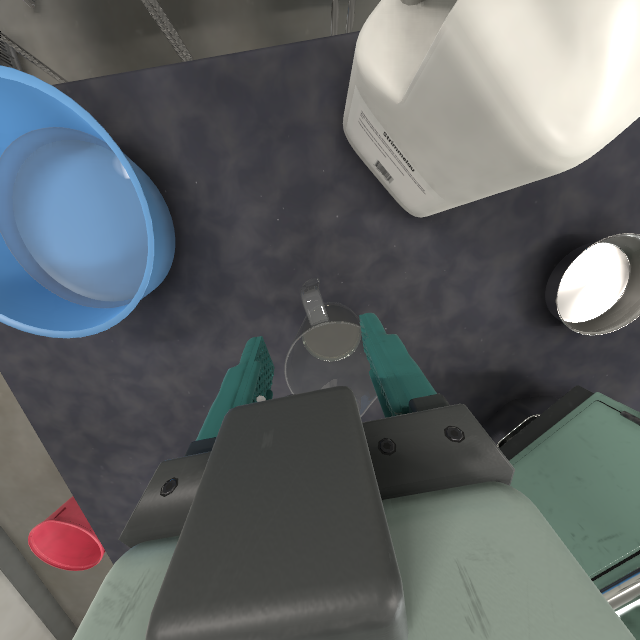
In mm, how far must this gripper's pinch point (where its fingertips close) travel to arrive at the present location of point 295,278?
240

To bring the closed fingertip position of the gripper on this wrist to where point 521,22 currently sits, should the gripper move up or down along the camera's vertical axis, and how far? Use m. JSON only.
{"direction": "up", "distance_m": 0.159}

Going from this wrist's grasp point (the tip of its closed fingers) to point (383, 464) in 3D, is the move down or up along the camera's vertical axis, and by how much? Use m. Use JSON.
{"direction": "down", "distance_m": 0.021}

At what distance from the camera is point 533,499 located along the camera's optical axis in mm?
332

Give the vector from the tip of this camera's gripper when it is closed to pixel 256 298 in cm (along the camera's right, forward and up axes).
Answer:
(-10.3, 23.2, 5.1)

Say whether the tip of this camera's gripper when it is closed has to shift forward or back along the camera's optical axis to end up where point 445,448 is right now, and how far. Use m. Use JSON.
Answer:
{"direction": "back", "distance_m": 0.099}

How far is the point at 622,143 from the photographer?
0.326m

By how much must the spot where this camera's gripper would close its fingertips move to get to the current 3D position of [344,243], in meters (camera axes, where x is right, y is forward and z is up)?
(0.042, 0.207, 0.135)

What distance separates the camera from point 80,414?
0.455 metres

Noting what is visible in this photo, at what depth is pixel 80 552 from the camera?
1.214 meters

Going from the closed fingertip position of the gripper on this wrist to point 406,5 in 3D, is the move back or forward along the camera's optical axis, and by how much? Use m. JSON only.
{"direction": "forward", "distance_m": 0.026}

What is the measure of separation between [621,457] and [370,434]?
0.448m

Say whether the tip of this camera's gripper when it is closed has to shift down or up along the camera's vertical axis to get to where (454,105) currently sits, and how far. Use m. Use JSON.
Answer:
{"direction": "up", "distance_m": 0.157}

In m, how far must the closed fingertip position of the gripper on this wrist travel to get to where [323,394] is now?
0.105

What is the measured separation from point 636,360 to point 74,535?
233.4 centimetres

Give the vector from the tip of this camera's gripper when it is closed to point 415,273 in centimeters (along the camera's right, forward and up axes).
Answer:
(15.9, 22.0, 9.1)

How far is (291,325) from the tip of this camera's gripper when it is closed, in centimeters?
24.9

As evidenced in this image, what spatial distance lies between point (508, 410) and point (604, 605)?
1.717ft

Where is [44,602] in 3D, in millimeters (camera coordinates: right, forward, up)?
(-2100, 1772, -2153)

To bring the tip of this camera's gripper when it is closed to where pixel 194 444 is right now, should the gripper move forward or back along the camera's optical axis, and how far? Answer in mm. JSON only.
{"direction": "back", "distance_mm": 72}
